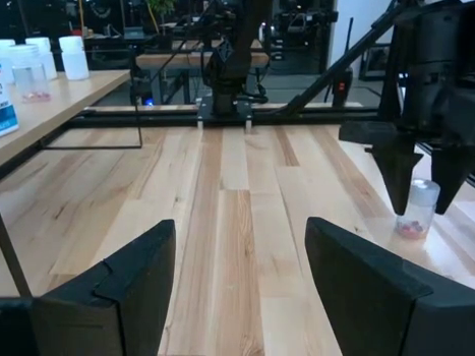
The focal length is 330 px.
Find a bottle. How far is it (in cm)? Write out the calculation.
Location: (417, 209)
Edges: (406, 237), (430, 180)
Size in pixels = sqrt((430 - 406)^2 + (237 - 180)^2) = 62 px
Real size ≈ 7.0 cm
Distance = focal length * real size / size in pixels = 330 * 7.0 / 62 = 37.3 cm
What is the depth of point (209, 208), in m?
0.446
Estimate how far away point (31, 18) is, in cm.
327.1
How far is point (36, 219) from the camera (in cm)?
43.4
